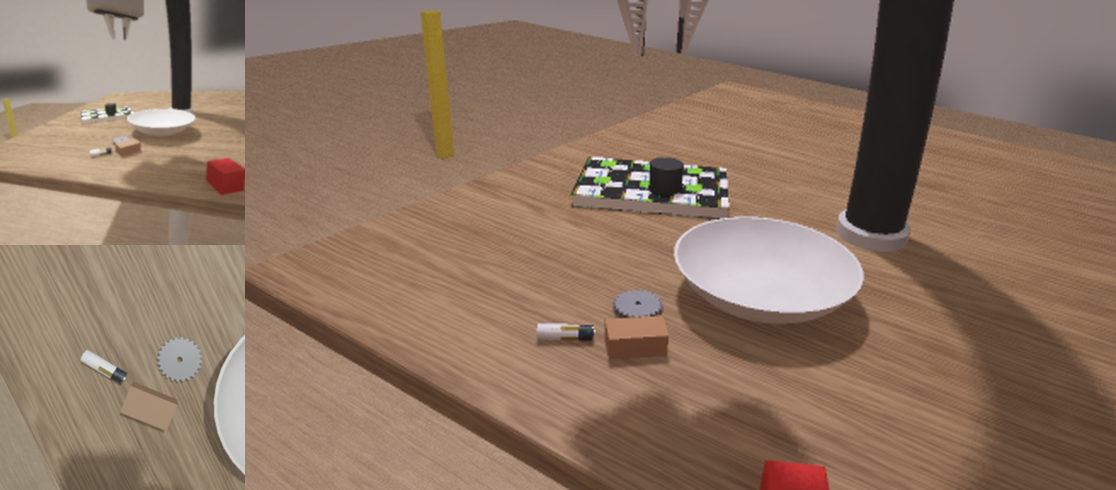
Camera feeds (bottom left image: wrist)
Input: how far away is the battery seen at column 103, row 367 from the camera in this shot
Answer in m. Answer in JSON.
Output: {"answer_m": 0.365}
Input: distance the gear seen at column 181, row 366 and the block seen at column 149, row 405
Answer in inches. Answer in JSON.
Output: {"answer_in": 2.1}
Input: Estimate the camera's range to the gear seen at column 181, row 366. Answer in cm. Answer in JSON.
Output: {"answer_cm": 35.8}
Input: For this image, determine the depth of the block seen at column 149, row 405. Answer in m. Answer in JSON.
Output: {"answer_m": 0.356}
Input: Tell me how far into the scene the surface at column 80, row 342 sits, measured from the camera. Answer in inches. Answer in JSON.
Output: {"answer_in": 14.9}
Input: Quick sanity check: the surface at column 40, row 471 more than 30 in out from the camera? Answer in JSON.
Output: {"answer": true}
